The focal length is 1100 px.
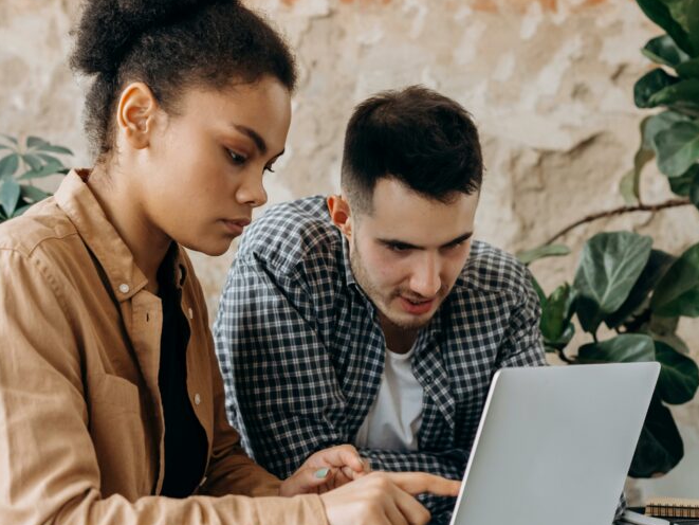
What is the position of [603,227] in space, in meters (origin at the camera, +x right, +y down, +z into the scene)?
(0.68, -0.09, 2.93)

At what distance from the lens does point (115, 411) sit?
1.28 meters

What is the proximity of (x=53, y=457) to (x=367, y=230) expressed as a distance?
0.79 m

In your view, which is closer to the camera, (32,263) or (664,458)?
(32,263)

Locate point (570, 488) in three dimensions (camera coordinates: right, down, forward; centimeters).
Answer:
(26, 27, 131)

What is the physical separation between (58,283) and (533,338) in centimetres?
103

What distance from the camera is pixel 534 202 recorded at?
116 inches

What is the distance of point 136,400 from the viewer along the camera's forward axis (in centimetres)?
131

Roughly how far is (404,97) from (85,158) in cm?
137

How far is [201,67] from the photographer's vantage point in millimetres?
1357

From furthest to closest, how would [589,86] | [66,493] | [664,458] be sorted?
[589,86], [664,458], [66,493]

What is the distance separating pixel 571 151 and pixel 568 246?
253mm

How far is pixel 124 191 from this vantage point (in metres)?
1.42

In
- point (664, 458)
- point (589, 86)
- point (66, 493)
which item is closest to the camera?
point (66, 493)

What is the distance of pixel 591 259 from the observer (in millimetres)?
2402

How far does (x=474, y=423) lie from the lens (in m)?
2.00

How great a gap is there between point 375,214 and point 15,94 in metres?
1.55

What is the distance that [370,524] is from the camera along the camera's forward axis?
1.17 m

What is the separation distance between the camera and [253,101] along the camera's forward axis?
1369 millimetres

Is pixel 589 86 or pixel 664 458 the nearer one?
pixel 664 458

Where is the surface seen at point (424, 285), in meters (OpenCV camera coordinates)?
(0.12, 0.04, 1.74)

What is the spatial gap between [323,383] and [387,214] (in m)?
0.31

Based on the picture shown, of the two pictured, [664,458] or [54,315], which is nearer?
[54,315]
